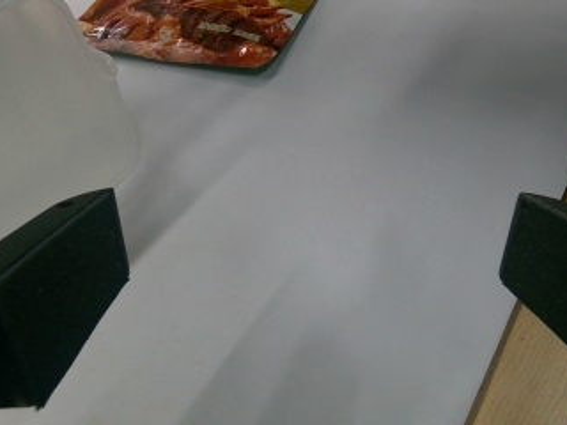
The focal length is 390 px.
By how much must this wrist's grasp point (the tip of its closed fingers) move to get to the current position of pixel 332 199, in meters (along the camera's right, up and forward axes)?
(0.012, 0.008, 0.068)

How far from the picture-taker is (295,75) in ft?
0.785

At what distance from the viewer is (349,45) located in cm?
25.5

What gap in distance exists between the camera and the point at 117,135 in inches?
6.88

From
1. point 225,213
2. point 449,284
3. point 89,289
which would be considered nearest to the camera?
point 89,289

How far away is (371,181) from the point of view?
0.185m

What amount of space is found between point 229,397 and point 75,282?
7.8 cm

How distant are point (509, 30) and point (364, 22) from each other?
3.80 inches

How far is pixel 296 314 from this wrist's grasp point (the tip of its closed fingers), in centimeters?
5.2

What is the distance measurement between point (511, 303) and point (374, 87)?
14.1 centimetres

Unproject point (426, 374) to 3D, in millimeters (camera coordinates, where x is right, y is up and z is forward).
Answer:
(49, -56, 131)

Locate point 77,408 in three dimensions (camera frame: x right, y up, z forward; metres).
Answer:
(-0.071, -0.067, 0.132)

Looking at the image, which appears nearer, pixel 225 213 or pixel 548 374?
pixel 548 374

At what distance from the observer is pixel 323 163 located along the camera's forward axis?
19.3 cm

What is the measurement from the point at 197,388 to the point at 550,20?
1.023 ft

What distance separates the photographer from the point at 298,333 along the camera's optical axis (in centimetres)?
14.3

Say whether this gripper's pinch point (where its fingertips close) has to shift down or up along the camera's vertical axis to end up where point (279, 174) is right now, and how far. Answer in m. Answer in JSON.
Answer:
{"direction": "up", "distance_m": 0.021}

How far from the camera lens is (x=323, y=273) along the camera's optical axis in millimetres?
157

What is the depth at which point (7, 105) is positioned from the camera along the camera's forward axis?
0.126 metres

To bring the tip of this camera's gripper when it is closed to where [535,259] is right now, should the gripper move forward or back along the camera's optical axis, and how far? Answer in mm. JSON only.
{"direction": "back", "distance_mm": 34}

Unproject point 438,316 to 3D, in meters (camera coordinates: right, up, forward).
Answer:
(0.058, -0.039, 0.144)

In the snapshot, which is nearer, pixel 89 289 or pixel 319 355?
pixel 89 289

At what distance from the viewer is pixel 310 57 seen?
0.249 m

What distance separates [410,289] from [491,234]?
4.6 cm

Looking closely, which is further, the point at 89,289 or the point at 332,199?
the point at 332,199

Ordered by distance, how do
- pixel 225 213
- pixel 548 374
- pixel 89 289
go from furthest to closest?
pixel 225 213 → pixel 548 374 → pixel 89 289

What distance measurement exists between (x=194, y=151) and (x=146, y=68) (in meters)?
0.090
